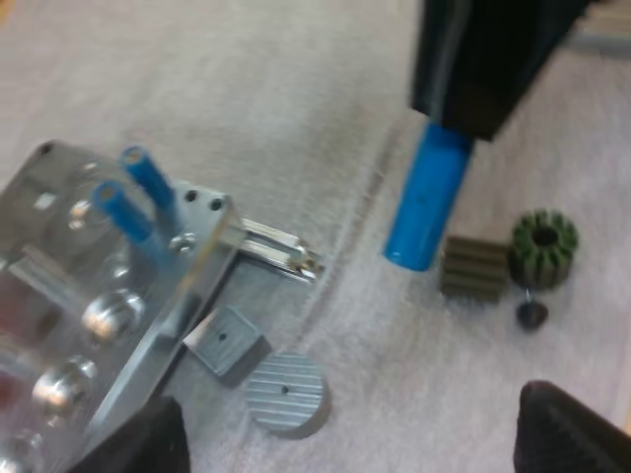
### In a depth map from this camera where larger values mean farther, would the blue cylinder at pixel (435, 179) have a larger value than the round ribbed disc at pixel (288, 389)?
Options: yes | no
no

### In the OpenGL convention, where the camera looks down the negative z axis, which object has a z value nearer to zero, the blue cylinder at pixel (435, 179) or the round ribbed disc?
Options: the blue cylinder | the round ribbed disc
the blue cylinder

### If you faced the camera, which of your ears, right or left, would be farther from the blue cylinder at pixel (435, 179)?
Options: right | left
right

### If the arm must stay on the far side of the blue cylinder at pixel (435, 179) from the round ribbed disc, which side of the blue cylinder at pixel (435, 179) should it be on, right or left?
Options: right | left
right

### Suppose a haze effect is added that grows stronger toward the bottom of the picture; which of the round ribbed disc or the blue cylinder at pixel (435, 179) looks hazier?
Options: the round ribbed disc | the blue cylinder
the round ribbed disc

